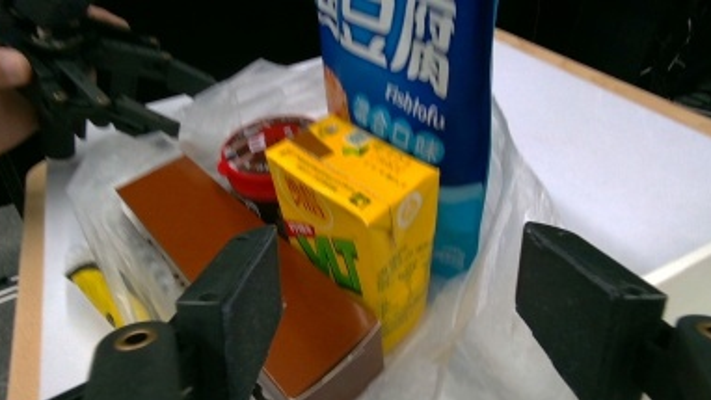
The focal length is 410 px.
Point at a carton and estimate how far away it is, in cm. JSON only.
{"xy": [352, 213], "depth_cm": 14.4}
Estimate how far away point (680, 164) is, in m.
0.315
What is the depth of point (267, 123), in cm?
24.8
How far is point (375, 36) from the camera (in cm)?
18.1
